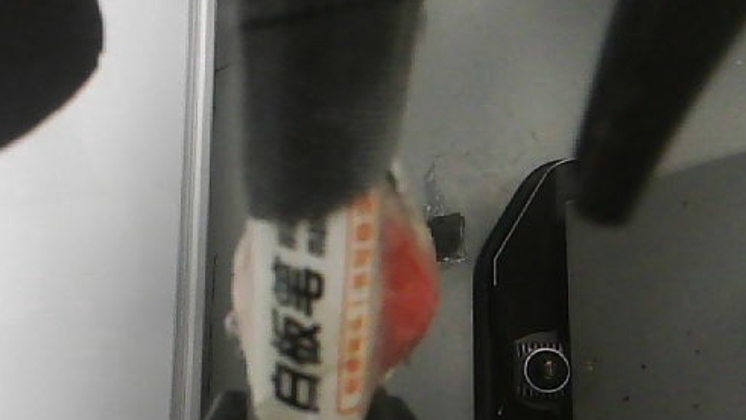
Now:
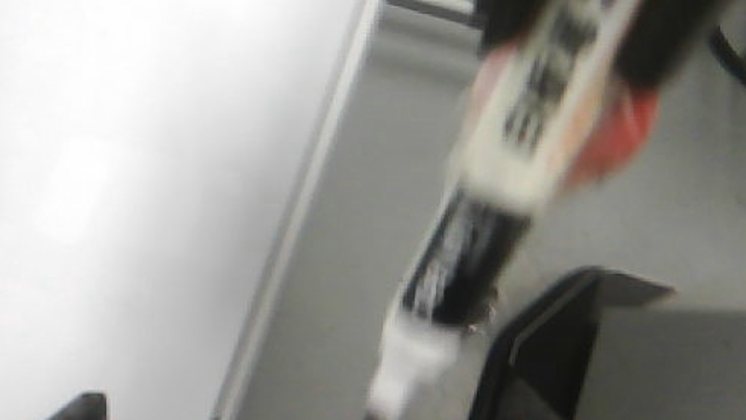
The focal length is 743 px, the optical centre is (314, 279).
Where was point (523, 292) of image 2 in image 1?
[488, 210]
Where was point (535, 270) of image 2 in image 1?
[493, 183]
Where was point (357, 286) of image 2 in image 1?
hidden
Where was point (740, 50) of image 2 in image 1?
out of view
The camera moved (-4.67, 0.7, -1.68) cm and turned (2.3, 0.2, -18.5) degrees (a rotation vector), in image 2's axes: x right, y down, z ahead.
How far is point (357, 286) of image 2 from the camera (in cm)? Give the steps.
Match in image 1: hidden, so can't triangulate
Estimated depth: about 112.2 cm
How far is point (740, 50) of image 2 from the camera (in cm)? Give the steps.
Match in image 1: out of view, so can't triangulate
Estimated depth: about 116.6 cm
